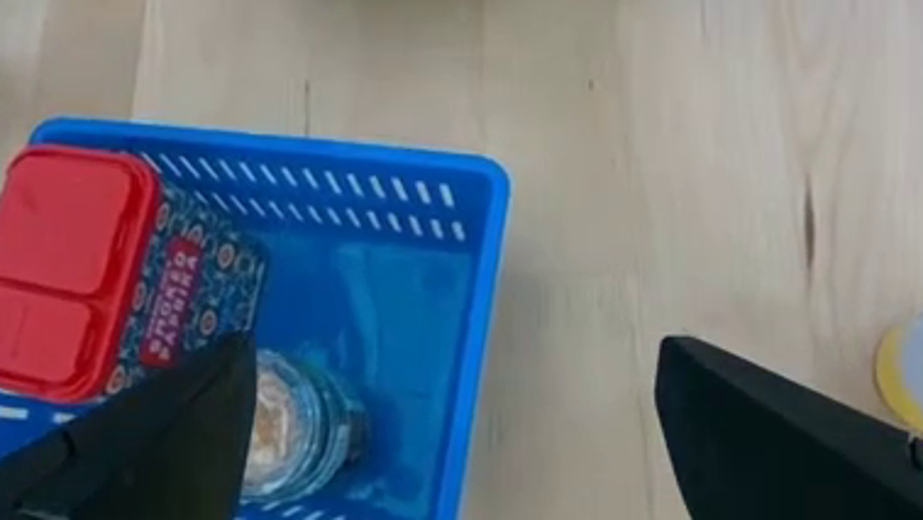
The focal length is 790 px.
Prompt: Which is closer to the gripper's jaws: the red-lidded box at x=69, y=267, or the blue basket at x=423, y=274?
Response: The red-lidded box.

